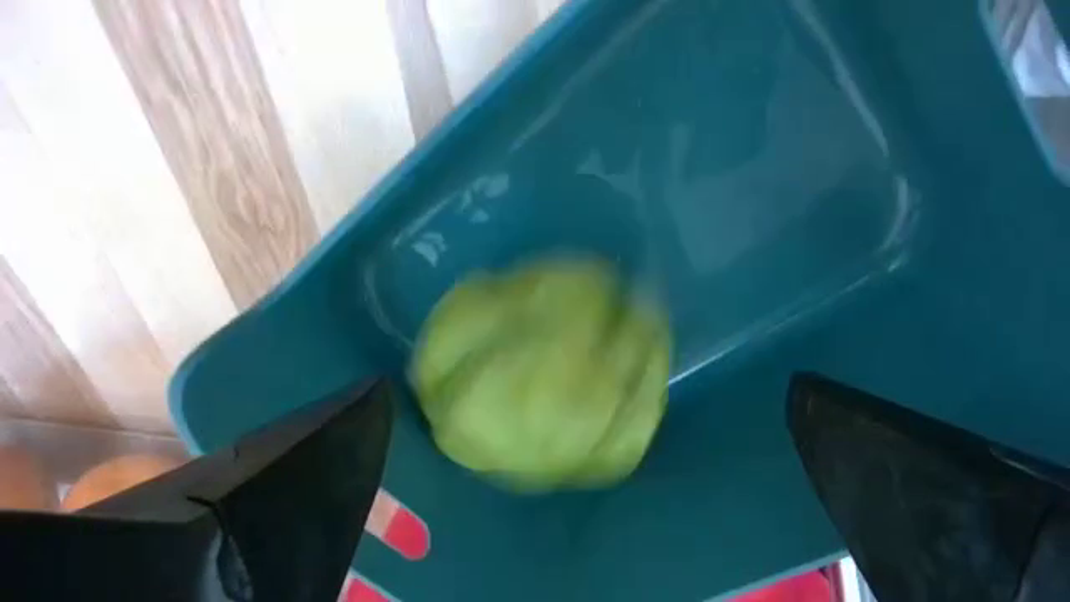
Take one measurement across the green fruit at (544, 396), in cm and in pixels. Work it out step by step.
Actual size ≈ 6.1 cm
Endpoints: (534, 264), (552, 486)
Size in the image = √((552 - 534)² + (486 - 264)²) = 223 px
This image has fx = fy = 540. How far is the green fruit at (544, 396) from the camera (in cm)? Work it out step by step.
Depth = focal length · actual size / size in the image = 540 · 6.1 / 223 = 14.8 cm
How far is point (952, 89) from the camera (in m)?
0.124
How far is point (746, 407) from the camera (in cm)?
19.0
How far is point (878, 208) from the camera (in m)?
0.170
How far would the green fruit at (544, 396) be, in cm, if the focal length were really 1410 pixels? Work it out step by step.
Depth = focal length · actual size / size in the image = 1410 · 6.1 / 223 = 38.6 cm
